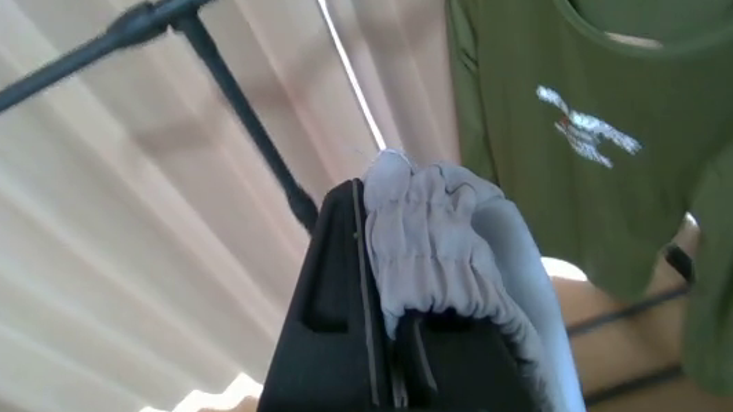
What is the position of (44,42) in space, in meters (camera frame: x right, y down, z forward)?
(-0.413, -0.211, 0.545)

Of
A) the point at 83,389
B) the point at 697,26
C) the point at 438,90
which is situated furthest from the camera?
the point at 83,389

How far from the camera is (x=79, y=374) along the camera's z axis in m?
1.096

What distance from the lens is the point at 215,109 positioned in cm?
65.7

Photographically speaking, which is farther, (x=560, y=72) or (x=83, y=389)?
(x=83, y=389)

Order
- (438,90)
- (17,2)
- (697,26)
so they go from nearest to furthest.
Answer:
1. (697,26)
2. (17,2)
3. (438,90)

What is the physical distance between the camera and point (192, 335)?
106.2cm

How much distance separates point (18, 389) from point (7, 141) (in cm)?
84.1

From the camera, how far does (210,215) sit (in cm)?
80.3

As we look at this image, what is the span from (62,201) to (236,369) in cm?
70.3

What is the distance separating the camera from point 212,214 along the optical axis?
80.1 cm

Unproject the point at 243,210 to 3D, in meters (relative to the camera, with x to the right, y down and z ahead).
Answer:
(-0.226, 0.006, 0.804)

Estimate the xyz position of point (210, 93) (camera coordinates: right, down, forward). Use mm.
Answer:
(-228, -166, 638)

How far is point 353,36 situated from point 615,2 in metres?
0.339

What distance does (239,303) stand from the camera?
1004 millimetres

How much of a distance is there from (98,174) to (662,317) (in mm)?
1239

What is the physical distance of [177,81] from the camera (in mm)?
616

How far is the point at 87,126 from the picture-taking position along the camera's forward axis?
2.091ft

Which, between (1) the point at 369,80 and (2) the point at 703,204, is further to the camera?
(1) the point at 369,80

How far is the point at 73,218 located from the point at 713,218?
907mm

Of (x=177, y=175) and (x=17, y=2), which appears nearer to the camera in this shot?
(x=17, y=2)

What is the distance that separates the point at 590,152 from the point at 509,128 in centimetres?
9.9

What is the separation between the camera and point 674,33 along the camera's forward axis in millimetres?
373
